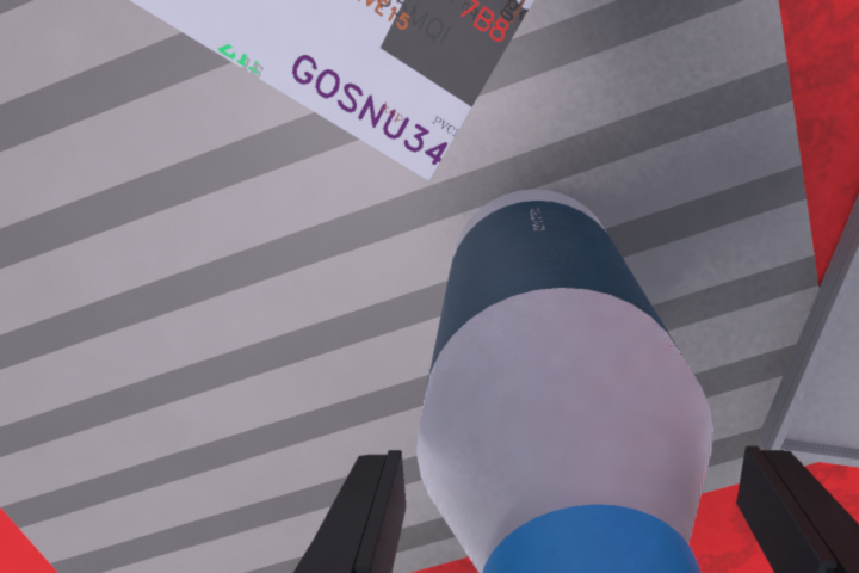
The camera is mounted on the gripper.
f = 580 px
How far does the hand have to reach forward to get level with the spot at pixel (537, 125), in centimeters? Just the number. 11.1
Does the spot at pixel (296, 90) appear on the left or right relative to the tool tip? left
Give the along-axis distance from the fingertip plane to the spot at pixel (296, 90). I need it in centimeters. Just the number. 11.0
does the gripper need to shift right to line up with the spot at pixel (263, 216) no
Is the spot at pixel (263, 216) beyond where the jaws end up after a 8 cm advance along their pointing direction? yes
